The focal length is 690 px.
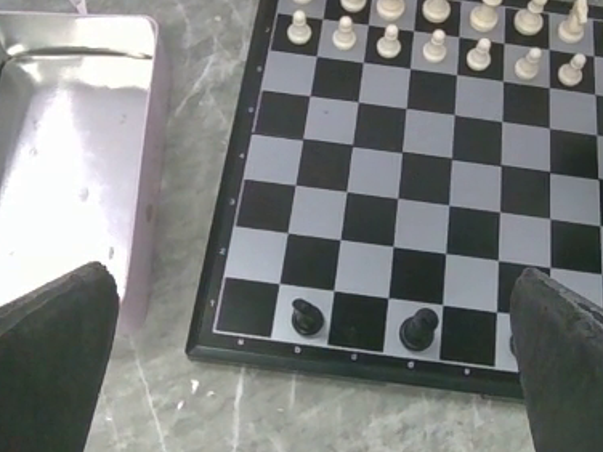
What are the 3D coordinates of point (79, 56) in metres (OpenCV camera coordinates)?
(-0.150, -0.115, 0.471)

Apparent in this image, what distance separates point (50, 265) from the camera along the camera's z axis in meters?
0.424

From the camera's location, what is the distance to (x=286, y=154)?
434mm

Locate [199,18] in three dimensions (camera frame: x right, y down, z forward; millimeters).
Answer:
(-72, -148, 491)

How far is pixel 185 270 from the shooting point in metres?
0.423

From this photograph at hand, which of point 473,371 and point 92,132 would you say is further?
point 92,132

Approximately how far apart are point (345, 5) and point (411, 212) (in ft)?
0.517

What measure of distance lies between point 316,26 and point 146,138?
14.7 cm

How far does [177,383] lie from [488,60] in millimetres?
285

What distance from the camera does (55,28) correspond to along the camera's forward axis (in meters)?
0.449

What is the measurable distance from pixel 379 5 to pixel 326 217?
0.522 feet

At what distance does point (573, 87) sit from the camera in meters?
0.453

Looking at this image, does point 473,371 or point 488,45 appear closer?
point 473,371

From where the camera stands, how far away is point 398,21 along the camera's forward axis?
472mm

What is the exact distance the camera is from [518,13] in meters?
0.468

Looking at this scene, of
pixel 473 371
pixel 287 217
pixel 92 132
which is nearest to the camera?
pixel 473 371

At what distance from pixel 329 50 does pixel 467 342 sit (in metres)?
0.211

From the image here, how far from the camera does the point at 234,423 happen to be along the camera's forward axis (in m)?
0.391

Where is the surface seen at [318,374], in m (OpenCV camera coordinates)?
(0.010, 0.082, 0.391)

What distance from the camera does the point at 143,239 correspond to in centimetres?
40.4

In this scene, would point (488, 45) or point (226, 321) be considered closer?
point (226, 321)

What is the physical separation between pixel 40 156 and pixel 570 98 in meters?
0.348

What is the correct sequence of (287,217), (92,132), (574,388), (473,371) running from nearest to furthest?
1. (574,388)
2. (473,371)
3. (287,217)
4. (92,132)
